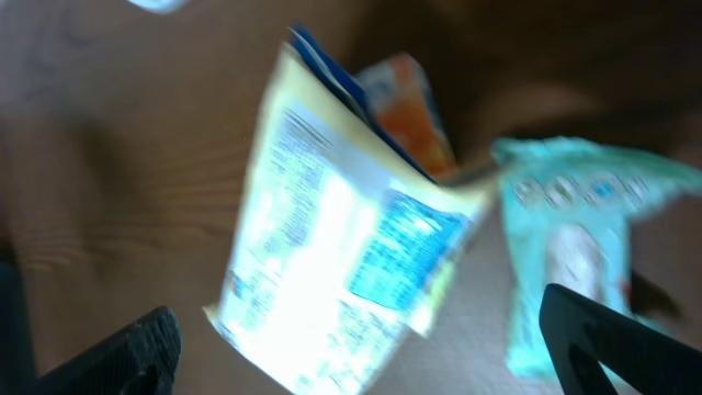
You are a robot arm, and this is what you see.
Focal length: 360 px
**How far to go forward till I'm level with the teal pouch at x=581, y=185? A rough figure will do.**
Roughly 3 in.

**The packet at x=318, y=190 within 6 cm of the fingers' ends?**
Nope.

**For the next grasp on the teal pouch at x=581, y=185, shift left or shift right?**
Right.

